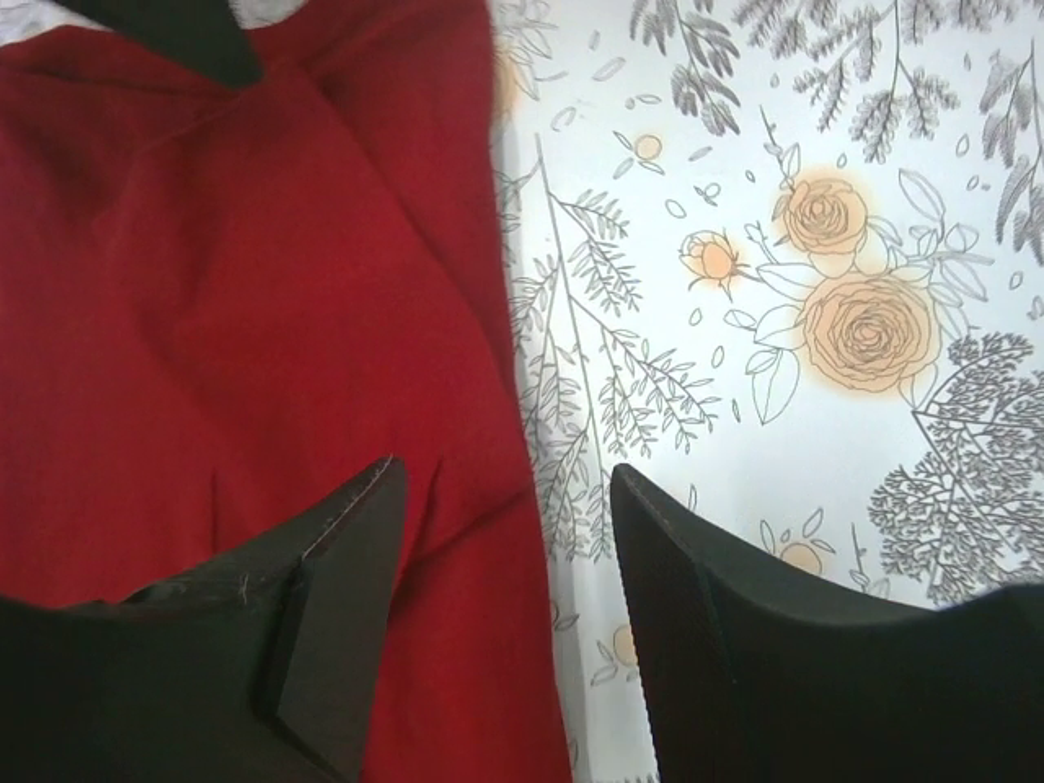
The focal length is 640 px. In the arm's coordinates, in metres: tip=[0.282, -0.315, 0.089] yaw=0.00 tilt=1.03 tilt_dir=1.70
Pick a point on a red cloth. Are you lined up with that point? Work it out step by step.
Red cloth: at (252, 281)
Spot straight below the gripper: (550, 480)
Offset right in the image ≈ -0.111 m
Offset up in the image ≈ 0.074 m
Image right, in the arm's axes = (cos(yaw), sin(yaw)) = (cos(0.00), sin(0.00)) = (1.000, 0.000)
Image up, in the arm's axes = (-sin(yaw), cos(yaw)) = (0.000, 1.000)
Move = offset right × image right + offset up × image up = -0.111 × (1.000, 0.000) + 0.074 × (0.000, 1.000) = (-0.111, 0.074) m
New position = tip + move = (0.282, -0.315) + (-0.111, 0.074) = (0.171, -0.241) m
Distance to move = √((-0.111)² + 0.074²) = 0.133 m
Lined up (within 0.02 m)? 0.133 ≥ 0.02, so no
